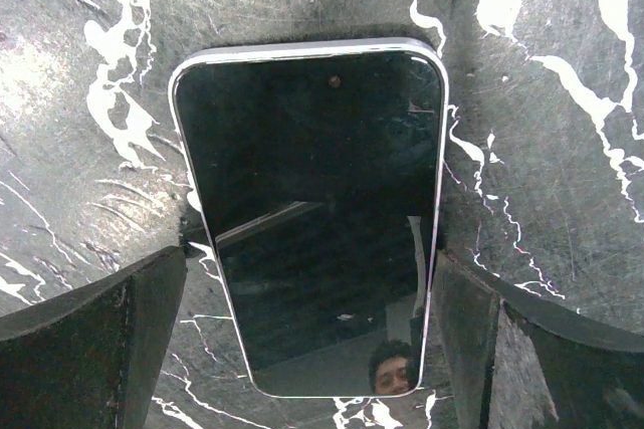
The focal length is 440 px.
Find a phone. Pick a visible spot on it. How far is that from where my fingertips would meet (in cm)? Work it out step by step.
Where the fingertips would meet: at (305, 257), depth ≈ 14.9 cm
Phone: at (310, 120), depth ≈ 11.7 cm
Forward = object depth - fingertip depth = 11.7 - 14.9 = -3.2 cm
Right of the fingertips ≈ 0.3 cm
Down from the fingertips ≈ -4.1 cm
Distance = √(forward² + right² + down²) = √((-3.2)² + 0.3² + (-4.1)²) = 5.2 cm
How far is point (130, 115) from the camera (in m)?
0.125
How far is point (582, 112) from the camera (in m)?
0.121
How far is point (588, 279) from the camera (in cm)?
15.7
